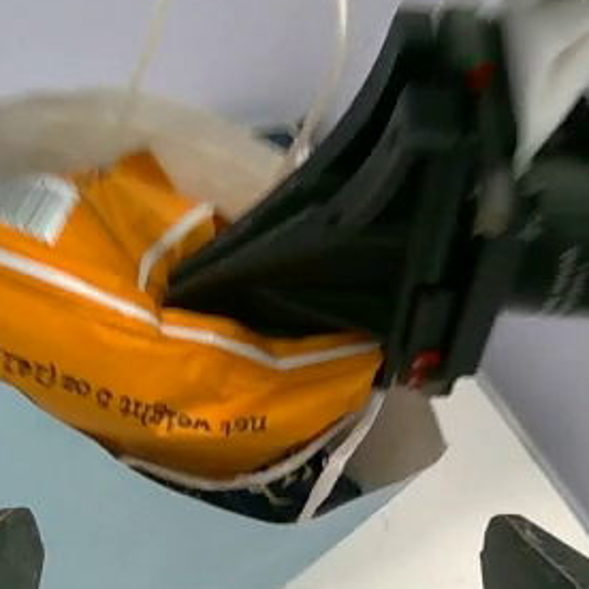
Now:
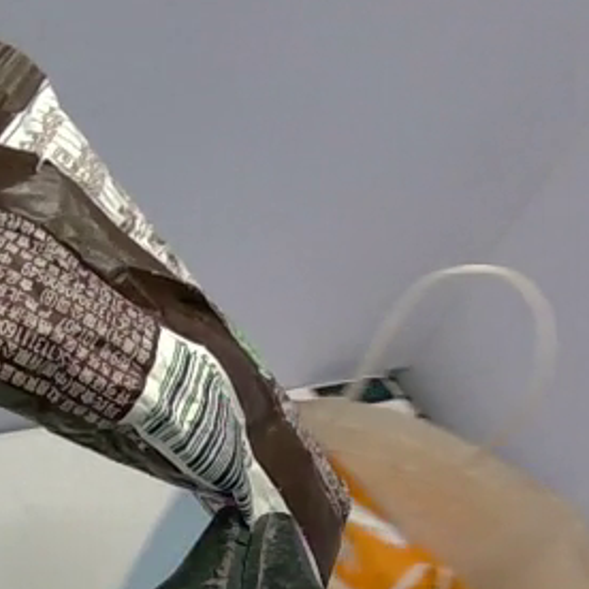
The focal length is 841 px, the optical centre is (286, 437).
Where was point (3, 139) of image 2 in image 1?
out of view
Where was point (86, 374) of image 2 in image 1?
moved
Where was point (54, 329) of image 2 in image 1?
out of view
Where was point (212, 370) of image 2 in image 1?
moved
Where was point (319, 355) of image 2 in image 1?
[209, 95]
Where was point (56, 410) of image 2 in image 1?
moved
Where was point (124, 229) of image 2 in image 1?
out of view
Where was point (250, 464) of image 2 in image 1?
moved
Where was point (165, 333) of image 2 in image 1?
moved
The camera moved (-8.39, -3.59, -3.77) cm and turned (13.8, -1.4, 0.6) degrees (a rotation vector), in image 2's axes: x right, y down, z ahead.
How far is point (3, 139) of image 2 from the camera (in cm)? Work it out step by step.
Match in image 1: out of view, so can't triangulate
Depth ~ 10.2 cm
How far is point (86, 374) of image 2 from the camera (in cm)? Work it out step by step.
Match in image 1: it moved, so can't triangulate
Depth ~ 10.7 cm
